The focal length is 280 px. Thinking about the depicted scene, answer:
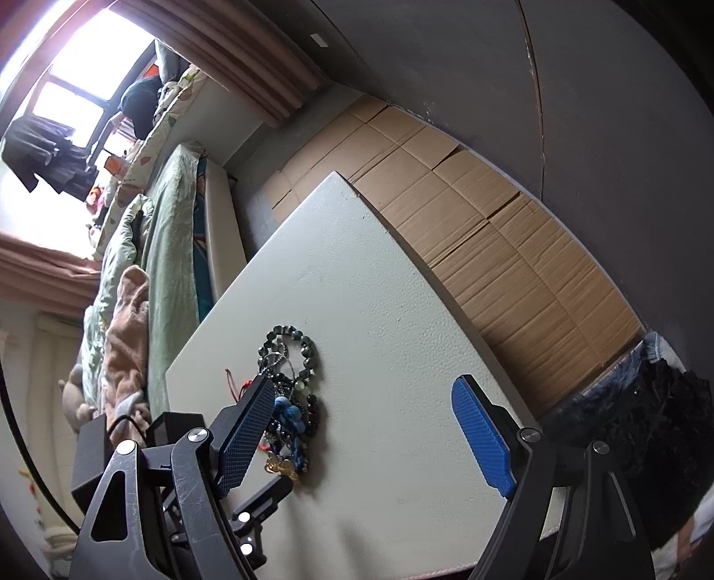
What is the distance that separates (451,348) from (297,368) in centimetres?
13.3

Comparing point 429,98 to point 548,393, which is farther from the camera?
point 429,98

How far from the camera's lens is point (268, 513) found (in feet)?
0.47

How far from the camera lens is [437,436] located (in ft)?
0.51

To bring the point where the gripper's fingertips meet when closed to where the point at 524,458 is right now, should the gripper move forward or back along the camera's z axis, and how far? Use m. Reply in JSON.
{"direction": "back", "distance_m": 0.065}

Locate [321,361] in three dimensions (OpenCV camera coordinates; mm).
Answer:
(-31, 44, 219)

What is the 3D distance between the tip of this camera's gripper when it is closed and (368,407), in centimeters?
6.7

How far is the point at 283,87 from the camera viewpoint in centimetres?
106.3

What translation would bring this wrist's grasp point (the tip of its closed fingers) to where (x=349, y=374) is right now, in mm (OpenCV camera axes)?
(-9, 14, 72)

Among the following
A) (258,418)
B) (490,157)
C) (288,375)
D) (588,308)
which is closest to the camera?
(258,418)

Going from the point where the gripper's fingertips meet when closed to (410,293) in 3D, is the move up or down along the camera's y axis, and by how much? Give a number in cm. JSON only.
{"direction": "up", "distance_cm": 4.6}

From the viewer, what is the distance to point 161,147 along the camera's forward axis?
3.528ft

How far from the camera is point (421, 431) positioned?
161 millimetres

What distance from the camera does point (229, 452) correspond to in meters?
0.07

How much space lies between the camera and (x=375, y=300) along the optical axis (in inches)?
8.00

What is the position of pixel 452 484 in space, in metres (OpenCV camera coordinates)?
(0.057, 0.111, 0.139)

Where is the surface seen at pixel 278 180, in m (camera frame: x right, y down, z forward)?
(-0.390, -0.598, 1.160)

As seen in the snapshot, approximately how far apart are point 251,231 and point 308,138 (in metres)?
0.53

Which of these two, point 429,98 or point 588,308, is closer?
point 588,308

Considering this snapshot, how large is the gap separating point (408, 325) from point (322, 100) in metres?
1.57

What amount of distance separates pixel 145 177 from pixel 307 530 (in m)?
1.87

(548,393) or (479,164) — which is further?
(479,164)

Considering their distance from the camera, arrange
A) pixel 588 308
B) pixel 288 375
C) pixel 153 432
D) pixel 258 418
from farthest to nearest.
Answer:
1. pixel 588 308
2. pixel 153 432
3. pixel 288 375
4. pixel 258 418

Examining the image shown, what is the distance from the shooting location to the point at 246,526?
0.415 ft

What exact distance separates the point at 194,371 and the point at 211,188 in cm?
105.7

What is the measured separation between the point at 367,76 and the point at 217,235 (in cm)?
85.7

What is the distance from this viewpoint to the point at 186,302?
0.56 m
